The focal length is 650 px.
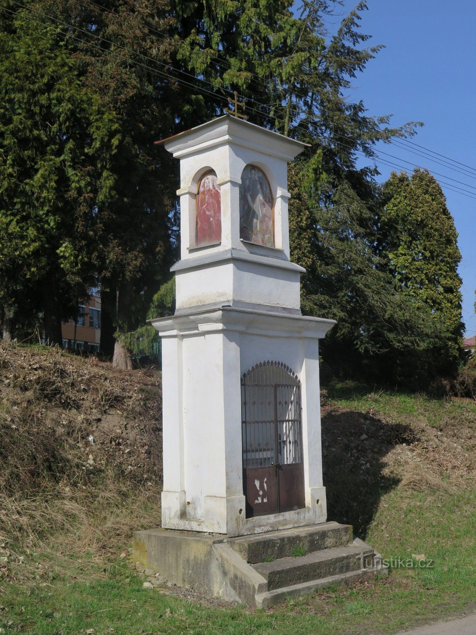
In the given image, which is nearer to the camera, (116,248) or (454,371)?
(116,248)

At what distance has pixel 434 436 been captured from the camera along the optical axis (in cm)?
1484

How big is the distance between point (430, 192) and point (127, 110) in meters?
10.2

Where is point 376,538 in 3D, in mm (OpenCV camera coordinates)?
(2122, 3385, 9938)

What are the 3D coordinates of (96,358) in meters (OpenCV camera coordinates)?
(-3.42, 0.99, 15.73)

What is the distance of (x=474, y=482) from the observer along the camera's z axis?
12.7m

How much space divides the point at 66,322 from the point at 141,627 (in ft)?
59.8

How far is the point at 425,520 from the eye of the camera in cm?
1056

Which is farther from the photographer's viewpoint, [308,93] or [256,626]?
[308,93]

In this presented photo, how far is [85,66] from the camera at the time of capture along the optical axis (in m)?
15.3

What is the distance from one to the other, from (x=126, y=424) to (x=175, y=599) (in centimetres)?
494

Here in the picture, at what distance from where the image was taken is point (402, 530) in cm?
1017

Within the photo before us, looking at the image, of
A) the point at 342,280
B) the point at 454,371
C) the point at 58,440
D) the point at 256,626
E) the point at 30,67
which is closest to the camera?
the point at 256,626

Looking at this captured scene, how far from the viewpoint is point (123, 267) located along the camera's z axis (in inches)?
595

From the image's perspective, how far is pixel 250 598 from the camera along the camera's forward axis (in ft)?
21.8

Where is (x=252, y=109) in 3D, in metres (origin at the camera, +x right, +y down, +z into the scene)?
(0.41, -5.69, 17.80)

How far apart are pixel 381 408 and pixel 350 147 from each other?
25.3 feet

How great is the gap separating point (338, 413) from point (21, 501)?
8.67 m

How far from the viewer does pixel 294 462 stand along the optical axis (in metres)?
8.48

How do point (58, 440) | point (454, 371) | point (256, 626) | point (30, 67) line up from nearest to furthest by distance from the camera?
point (256, 626), point (58, 440), point (30, 67), point (454, 371)

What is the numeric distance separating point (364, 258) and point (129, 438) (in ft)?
30.4

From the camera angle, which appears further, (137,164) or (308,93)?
(308,93)

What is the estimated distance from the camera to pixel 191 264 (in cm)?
832
